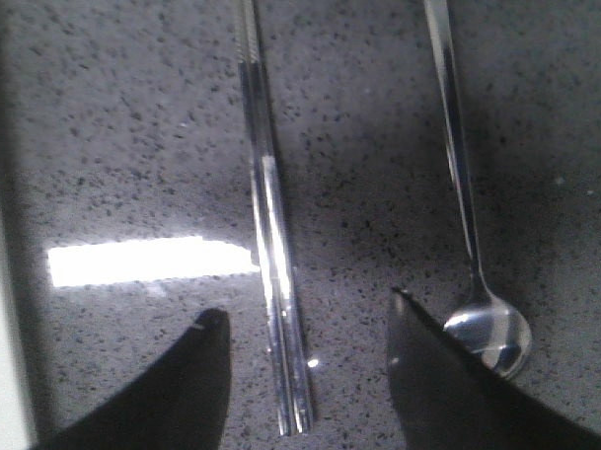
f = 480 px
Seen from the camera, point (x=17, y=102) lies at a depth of 19 centimeters.
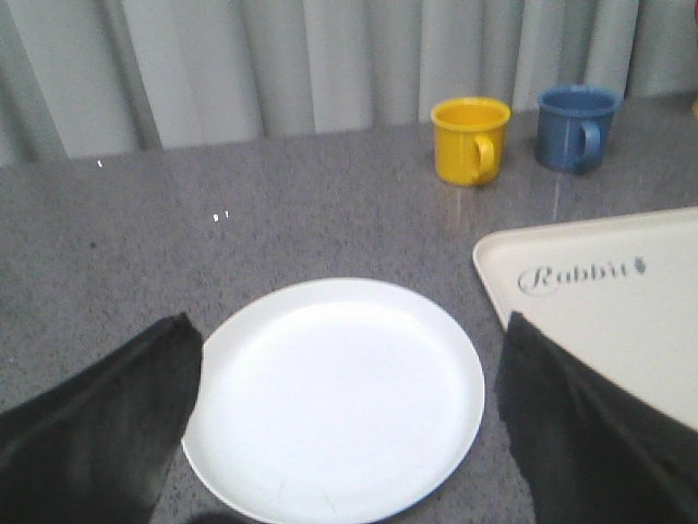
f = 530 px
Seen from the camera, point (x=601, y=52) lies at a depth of 68 centimeters.
